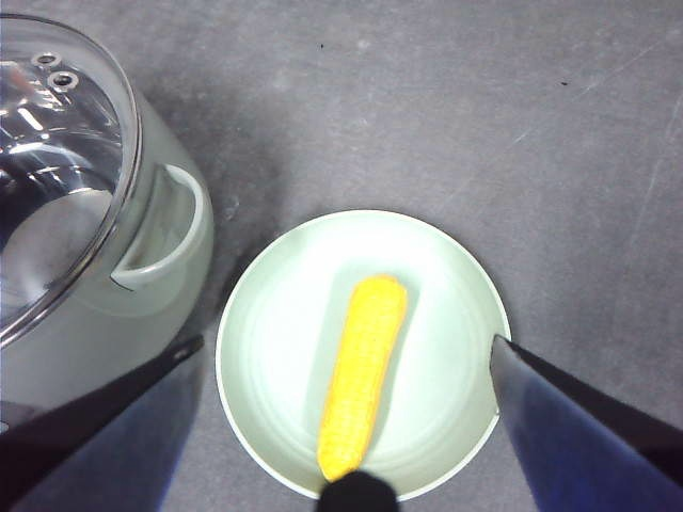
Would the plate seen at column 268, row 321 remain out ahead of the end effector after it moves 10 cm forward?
yes
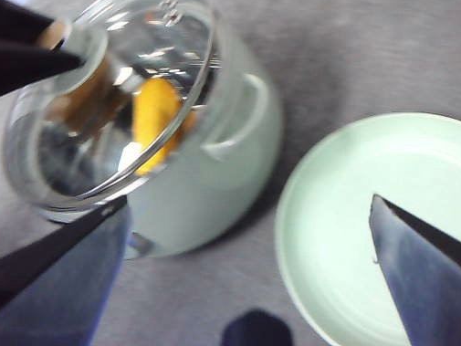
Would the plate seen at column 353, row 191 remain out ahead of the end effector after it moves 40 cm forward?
no
